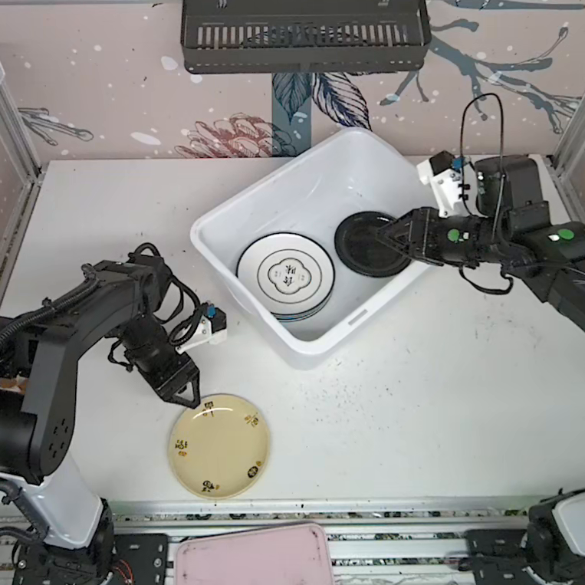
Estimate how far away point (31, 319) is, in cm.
52.5
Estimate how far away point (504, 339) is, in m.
0.971
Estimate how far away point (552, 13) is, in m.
1.003
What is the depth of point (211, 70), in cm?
92.7
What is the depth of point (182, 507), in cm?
81.5
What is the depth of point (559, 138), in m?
1.218
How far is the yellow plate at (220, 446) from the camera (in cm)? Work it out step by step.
Physical size ≈ 15.6 cm
Edges: (173, 469), (267, 422)
Size in the image = sqrt((267 - 173)^2 + (469 - 422)^2) = 105 px
Focal length ≈ 560 px
Distance = focal length * physical size / size in the image = 560 * 15.6 / 105 = 83.2 cm
